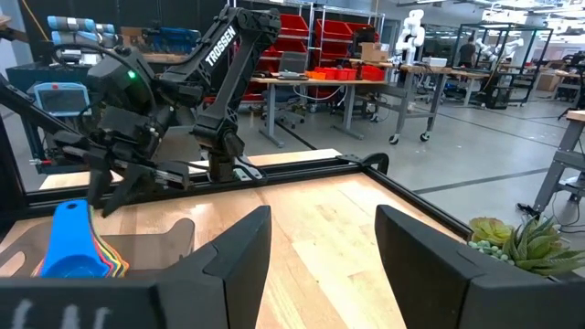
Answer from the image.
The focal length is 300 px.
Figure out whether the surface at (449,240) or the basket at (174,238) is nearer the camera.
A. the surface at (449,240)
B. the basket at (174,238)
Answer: A. the surface at (449,240)
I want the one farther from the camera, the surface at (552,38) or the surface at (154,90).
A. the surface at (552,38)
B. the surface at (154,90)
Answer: A. the surface at (552,38)
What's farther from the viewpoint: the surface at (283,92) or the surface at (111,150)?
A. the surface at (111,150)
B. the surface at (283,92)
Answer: B. the surface at (283,92)
